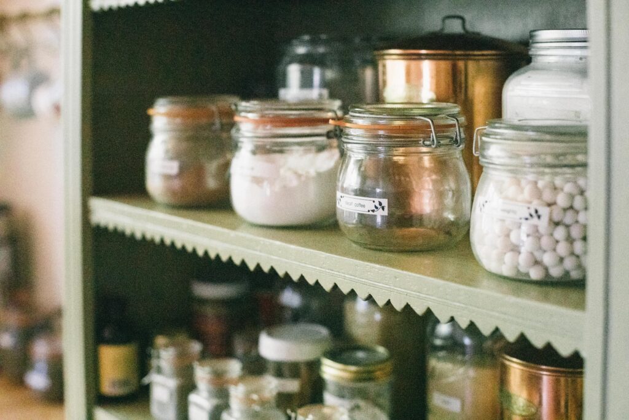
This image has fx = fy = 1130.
How far into the scene is the copper pot at (451, 75), counting from the camera in cm? Number only.

115

What's the range from the camera to the copper pot lid at (452, 43) in cm? Number only.

115

How much distance lies between the copper pot lid at (452, 43) and the copper pot at (451, 75), point to point in cm? Number only.

3

Tell me if the point at (520, 193) is farther away than the point at (74, 7).

no

